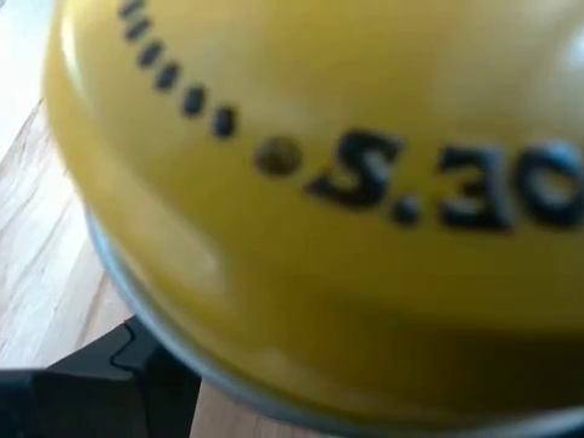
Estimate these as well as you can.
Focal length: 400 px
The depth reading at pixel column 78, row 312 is 12 centimeters.
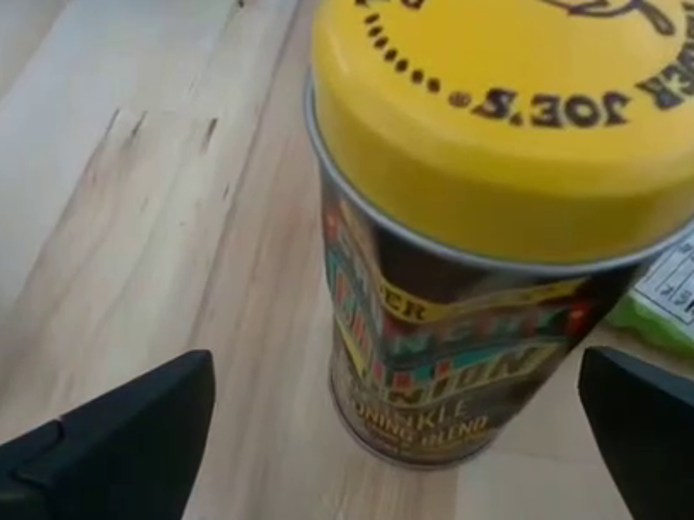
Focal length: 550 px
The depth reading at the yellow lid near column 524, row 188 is 5 centimeters.
